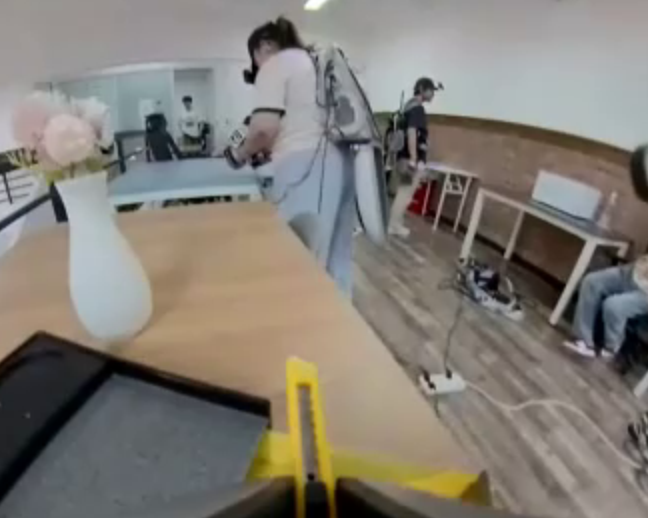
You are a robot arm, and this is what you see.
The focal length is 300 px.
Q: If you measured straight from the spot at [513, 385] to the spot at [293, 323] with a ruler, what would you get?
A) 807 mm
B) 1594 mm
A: B)
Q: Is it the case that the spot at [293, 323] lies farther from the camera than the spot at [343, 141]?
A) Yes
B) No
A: B)
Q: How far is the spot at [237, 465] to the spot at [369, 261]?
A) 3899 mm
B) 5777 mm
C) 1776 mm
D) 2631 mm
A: D)
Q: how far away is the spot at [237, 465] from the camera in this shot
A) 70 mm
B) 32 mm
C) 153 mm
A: C)
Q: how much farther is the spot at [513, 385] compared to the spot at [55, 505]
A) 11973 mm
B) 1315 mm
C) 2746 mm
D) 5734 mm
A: B)
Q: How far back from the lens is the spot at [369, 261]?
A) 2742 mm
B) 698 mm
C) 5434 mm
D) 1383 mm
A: A)
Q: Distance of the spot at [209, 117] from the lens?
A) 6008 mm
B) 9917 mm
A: A)
